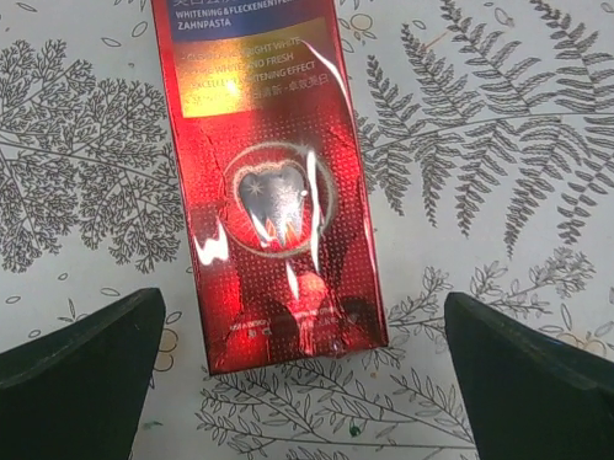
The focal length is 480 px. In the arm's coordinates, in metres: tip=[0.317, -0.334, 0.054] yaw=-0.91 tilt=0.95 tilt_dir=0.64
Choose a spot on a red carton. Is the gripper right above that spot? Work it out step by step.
Red carton: at (249, 41)
Where the gripper would land: (302, 303)
Error right in the picture ≈ -0.017 m
Error up in the picture ≈ 0.079 m
Picture right, in the arm's axes = (cos(yaw), sin(yaw)) = (cos(-0.91), sin(-0.91)) = (0.614, -0.790)
Picture up, in the arm's axes = (-sin(yaw), cos(yaw)) = (0.790, 0.614)
Move = error right · picture right + error up · picture up = -0.017 · (0.614, -0.790) + 0.079 · (0.790, 0.614) = (0.052, 0.062) m
Goal = tip + move = (0.317, -0.334) + (0.052, 0.062) = (0.369, -0.272) m
Distance to move = √(0.052² + 0.062²) = 0.081 m
Lined up (within 0.02 m)? 0.081 ≥ 0.02, so no
